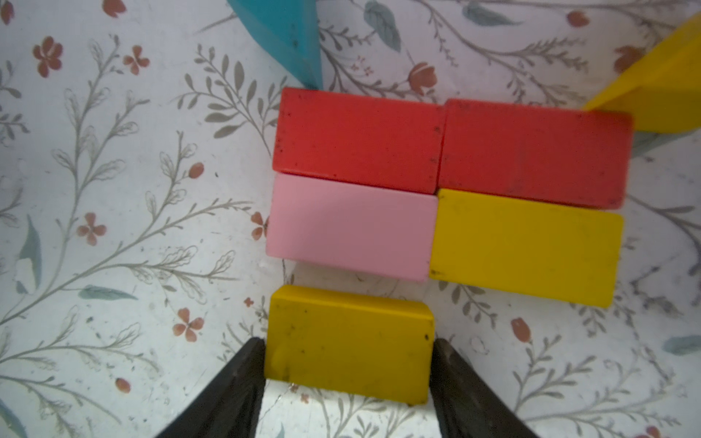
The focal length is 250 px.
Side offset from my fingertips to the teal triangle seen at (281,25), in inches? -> left by 0.8 in
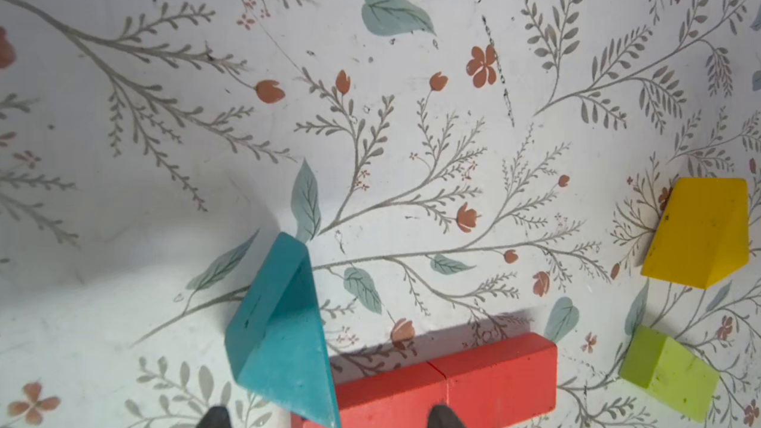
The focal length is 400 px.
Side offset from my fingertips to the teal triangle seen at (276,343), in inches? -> left by 0.7 in
